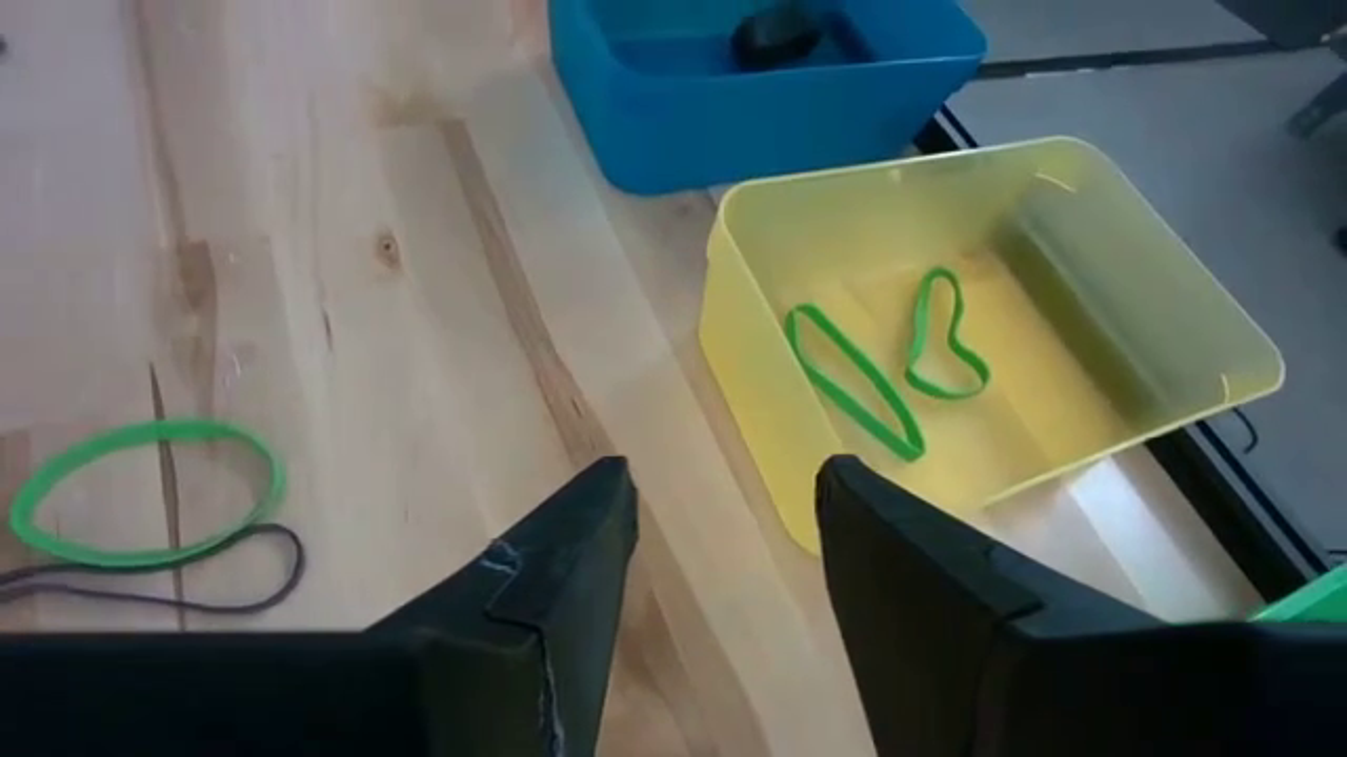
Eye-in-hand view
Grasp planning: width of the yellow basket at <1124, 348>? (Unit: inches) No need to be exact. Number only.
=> 7
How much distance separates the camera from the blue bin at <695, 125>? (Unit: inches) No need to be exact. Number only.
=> 11
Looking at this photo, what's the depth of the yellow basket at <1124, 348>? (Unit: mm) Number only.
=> 290
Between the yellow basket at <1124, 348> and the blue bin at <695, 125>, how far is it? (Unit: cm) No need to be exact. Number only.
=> 21
